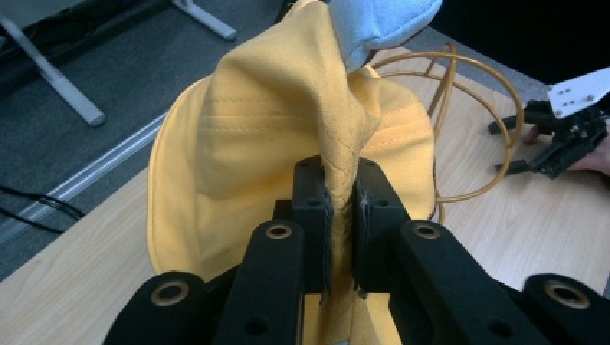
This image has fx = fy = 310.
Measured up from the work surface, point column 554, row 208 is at 0 inches.
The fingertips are 12 inches off the work surface.
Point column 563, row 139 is 3 inches above the work surface.
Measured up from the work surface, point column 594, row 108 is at 5 inches.
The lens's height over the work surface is 16 inches.
